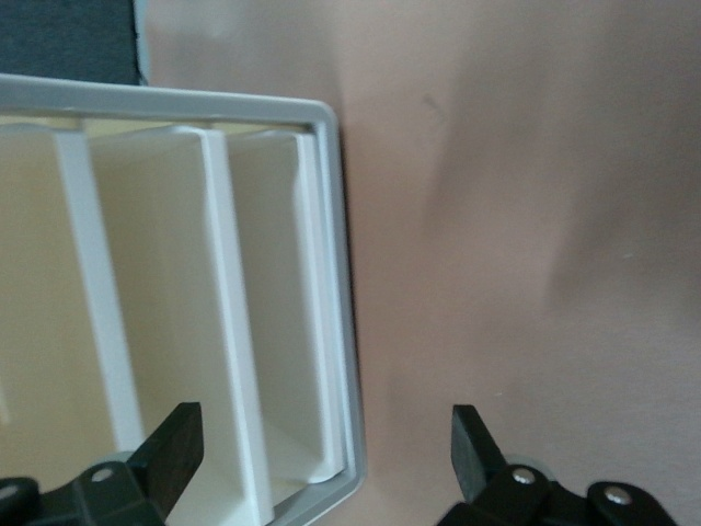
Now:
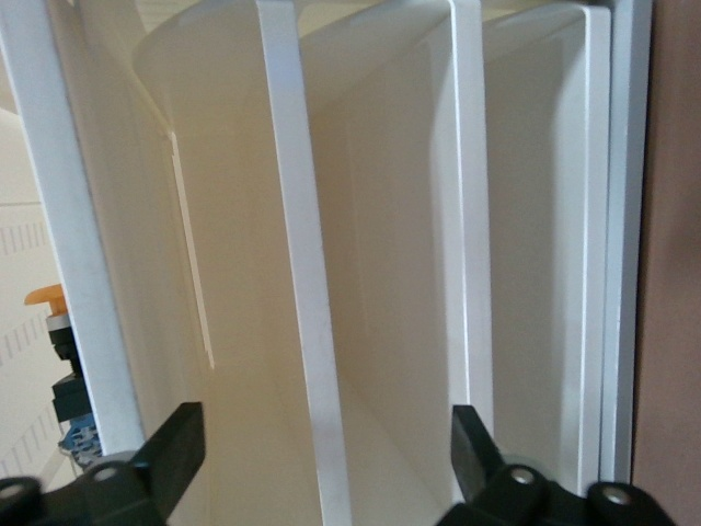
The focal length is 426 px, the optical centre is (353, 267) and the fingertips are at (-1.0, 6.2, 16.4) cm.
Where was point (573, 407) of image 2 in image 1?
[321, 390]
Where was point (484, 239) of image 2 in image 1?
[239, 287]
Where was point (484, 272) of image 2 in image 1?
[240, 308]
